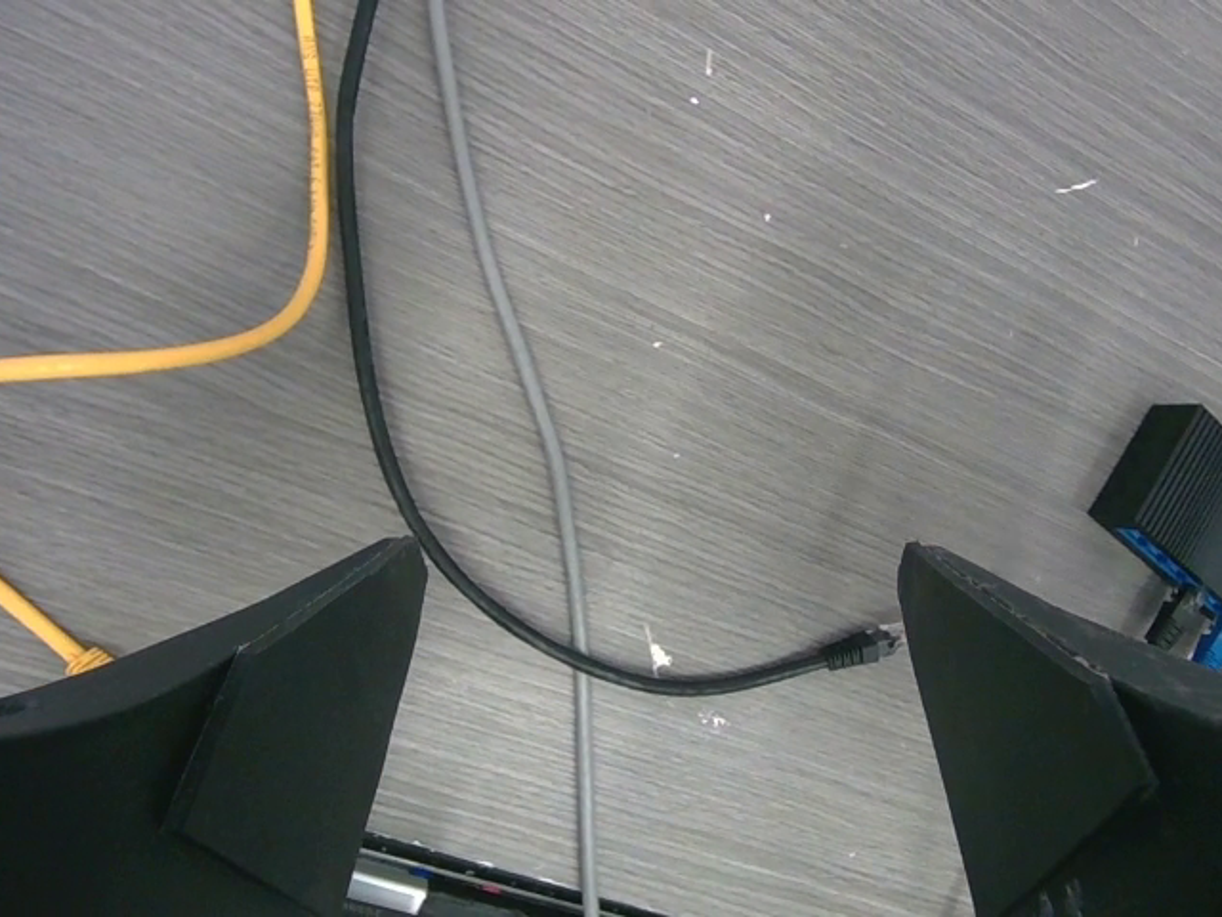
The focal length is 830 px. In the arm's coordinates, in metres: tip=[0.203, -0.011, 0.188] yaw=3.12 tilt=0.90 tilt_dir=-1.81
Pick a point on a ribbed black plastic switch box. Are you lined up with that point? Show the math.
Ribbed black plastic switch box: pixel (1194, 505)
Where the gripper would land if it went straight down: (542, 507)
Gap right in the picture ≈ 0.294 m
Gap up in the picture ≈ -0.004 m
Picture right, in the arm's axes = (cos(yaw), sin(yaw)) = (cos(3.12), sin(3.12)) = (-1.000, 0.022)
Picture up, in the arm's axes = (-sin(yaw), cos(yaw)) = (-0.022, -1.000)
Move = gap right × picture right + gap up × picture up = 0.294 × (-1.000, 0.022) + (-0.004) × (-0.022, -1.000) = (-0.294, 0.010) m
Goal = tip + move = (0.203, -0.011) + (-0.294, 0.010) = (-0.091, -0.001) m
Length of the move = √((-0.294)² + 0.010²) = 0.294 m
Lined up (within 0.02 m)? 0.294 ≥ 0.02, so no
